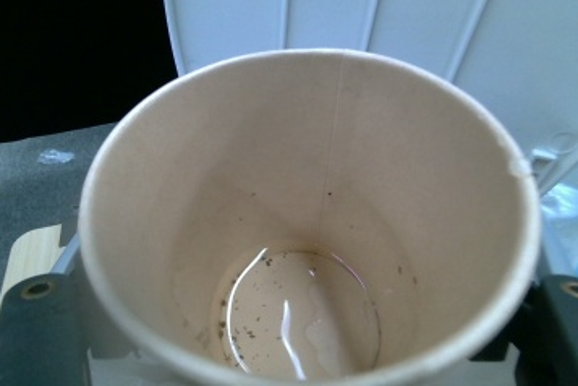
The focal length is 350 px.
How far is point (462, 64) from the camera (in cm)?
12.3
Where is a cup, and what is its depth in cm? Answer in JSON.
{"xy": [313, 198], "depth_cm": 16.0}
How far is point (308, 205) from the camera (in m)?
0.16
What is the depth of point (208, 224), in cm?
14.2
